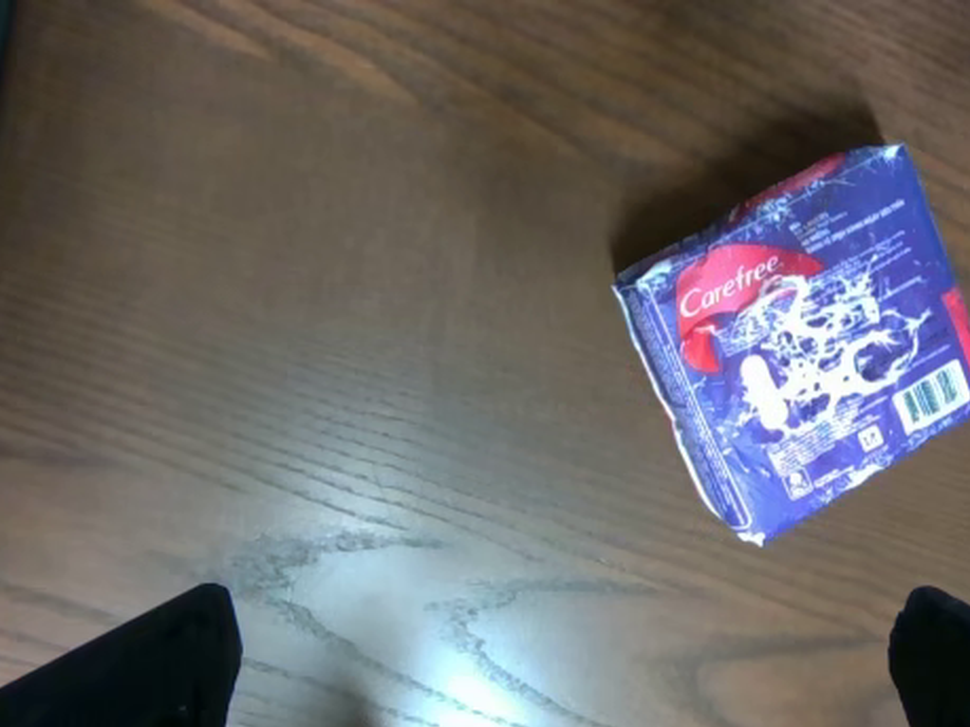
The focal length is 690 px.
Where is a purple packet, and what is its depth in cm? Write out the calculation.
Position in the image: (808, 345)
Edge pixels: (742, 205), (880, 470)
Apparent span = √((880 - 742)² + (470 - 205)²) = 299 px
True span ≈ 11.9 cm
Depth = focal length × true span / apparent span = 690 × 11.9 / 299 = 27.5 cm
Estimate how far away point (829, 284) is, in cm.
25.9
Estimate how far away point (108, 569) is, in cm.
29.6
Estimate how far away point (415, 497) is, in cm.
31.0
